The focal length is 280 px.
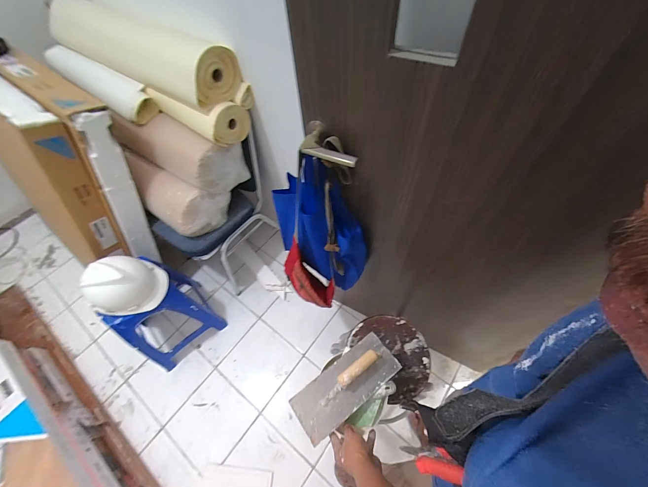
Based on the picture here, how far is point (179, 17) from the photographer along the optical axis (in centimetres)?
86.3

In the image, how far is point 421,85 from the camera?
421 mm

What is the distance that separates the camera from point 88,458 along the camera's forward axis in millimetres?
980

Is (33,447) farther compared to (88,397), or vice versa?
(88,397)

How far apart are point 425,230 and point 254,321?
104.0 cm

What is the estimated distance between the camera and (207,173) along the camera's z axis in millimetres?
992

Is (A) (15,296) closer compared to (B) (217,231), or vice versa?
(B) (217,231)

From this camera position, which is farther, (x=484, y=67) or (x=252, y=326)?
(x=252, y=326)

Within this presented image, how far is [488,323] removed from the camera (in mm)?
842

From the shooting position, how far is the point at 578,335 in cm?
24.3

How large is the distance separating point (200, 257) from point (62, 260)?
107.0cm

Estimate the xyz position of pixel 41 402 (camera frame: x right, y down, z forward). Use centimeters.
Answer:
(-105.0, 59.0, 102.4)

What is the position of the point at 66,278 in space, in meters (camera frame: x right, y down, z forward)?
(-1.444, 0.195, 1.549)

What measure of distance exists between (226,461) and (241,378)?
0.299 metres

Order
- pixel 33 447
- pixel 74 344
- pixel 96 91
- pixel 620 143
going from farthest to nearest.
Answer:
pixel 74 344 → pixel 96 91 → pixel 33 447 → pixel 620 143

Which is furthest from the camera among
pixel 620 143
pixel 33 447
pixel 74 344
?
pixel 74 344

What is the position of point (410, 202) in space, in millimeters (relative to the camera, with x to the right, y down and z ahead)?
(193, -93, 620)

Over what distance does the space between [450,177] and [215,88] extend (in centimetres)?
79.0

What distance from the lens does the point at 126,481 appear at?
1.007 meters

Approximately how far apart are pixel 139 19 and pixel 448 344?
66.38 inches

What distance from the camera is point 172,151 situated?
3.419 ft

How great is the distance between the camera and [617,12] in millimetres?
282

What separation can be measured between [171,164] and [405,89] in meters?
0.943
